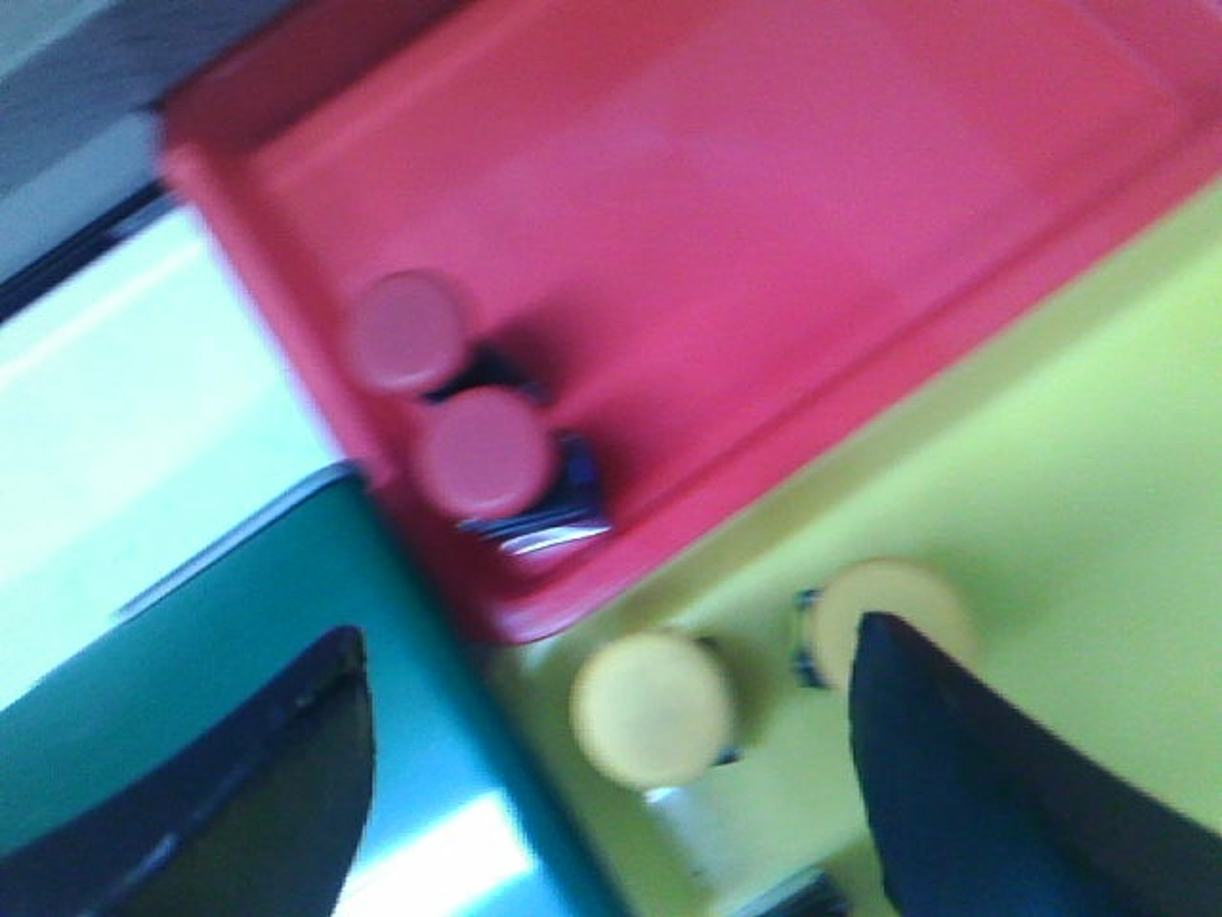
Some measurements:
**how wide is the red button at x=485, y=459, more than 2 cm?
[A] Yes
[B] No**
A

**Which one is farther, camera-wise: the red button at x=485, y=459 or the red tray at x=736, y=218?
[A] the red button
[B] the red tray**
B

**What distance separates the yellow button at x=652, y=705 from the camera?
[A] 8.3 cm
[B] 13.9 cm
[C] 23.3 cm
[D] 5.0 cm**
C

